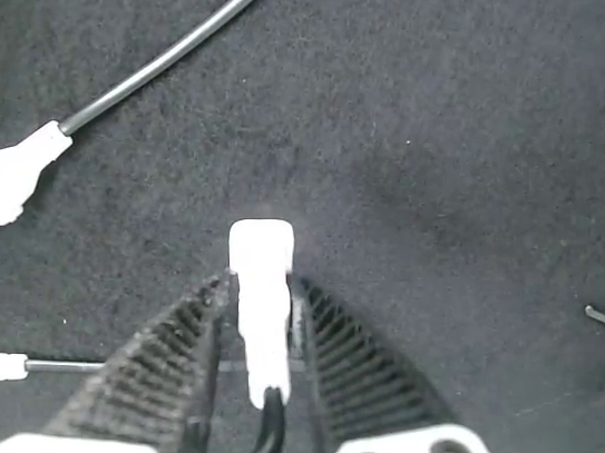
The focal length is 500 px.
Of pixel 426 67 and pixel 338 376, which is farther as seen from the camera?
pixel 426 67

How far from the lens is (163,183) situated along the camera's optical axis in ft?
0.597

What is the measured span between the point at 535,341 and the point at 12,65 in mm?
220

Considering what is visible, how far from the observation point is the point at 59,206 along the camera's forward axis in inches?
7.17

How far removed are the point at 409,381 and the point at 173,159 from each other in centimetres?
12.1

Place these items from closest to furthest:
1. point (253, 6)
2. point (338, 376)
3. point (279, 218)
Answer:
point (338, 376), point (253, 6), point (279, 218)

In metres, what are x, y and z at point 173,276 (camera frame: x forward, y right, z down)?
(0.192, -0.049, 0.019)

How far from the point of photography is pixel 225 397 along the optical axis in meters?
0.207

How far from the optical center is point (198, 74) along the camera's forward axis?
17.2 cm

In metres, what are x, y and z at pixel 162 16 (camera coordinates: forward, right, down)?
(0.166, -0.046, -0.070)

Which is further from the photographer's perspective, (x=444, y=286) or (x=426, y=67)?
(x=444, y=286)

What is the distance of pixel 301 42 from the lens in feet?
0.562

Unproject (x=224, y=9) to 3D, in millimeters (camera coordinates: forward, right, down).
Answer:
(166, -26, -72)

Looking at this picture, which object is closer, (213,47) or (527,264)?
(213,47)

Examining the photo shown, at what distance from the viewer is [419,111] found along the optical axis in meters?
0.180

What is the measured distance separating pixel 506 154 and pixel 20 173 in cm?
17.0

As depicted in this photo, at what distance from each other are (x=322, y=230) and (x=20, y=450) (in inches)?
5.14

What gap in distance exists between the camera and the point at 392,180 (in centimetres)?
18.7

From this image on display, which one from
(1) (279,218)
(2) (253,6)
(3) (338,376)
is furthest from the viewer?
(1) (279,218)

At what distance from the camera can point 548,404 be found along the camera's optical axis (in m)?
0.217

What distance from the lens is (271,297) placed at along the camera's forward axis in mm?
123

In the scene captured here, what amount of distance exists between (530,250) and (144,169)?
0.148 meters
